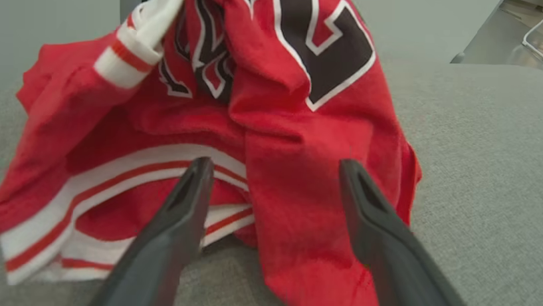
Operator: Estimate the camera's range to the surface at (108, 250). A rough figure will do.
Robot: 13 centimeters
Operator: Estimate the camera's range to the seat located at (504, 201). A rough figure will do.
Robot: 28 centimeters
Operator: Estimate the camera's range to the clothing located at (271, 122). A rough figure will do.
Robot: 12 centimeters
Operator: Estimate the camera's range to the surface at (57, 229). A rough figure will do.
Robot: 11 centimeters
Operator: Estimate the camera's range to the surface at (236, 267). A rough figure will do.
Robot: 18 centimeters
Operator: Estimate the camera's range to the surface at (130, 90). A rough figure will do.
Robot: 10 centimeters
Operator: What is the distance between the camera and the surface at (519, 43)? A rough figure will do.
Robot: 269 centimeters
